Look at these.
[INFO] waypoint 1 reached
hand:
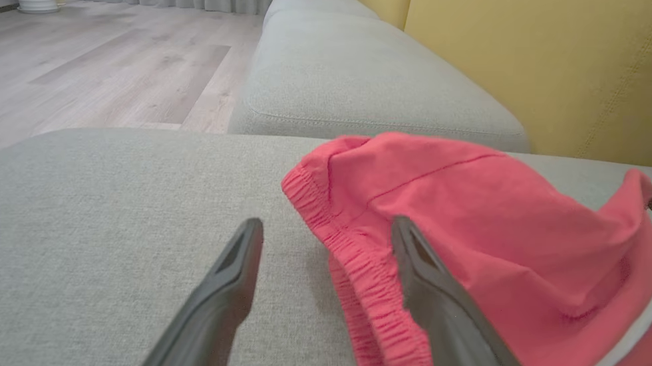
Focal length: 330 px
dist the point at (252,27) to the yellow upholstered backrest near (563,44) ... 2.678 metres.
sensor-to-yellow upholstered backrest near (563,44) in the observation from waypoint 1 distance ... 0.605 metres.
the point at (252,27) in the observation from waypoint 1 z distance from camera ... 2.815 metres.
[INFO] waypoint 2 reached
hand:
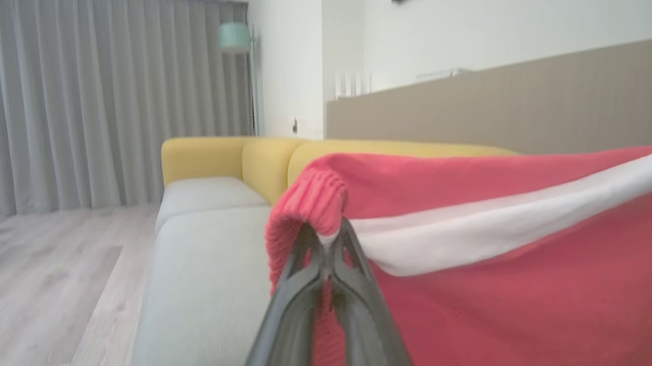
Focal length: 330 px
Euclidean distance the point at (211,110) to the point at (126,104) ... 0.805 metres.
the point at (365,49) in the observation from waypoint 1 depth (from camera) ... 0.824 metres.
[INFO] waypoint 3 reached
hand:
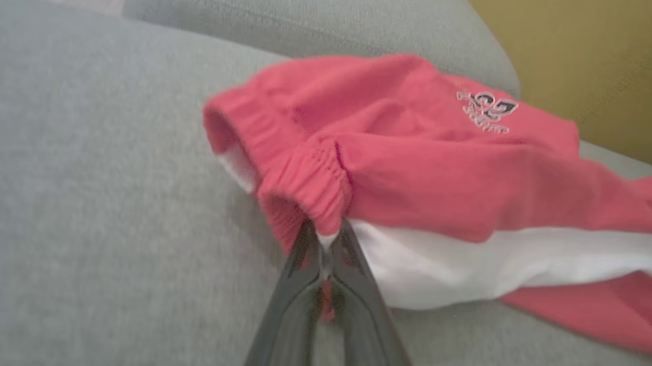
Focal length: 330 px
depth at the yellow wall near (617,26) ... 0.434 metres.
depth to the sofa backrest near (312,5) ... 0.375 metres.
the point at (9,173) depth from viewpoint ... 0.113 metres.
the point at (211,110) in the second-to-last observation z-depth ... 3.557 metres.
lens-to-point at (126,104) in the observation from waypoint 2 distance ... 3.200 metres.
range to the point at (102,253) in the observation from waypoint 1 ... 0.207 metres.
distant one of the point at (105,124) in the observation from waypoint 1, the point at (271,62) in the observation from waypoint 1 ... The point at (105,124) in the observation from waypoint 1.
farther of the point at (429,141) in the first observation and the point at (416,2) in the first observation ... The point at (416,2) in the first observation.
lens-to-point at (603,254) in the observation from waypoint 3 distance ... 0.147 metres.
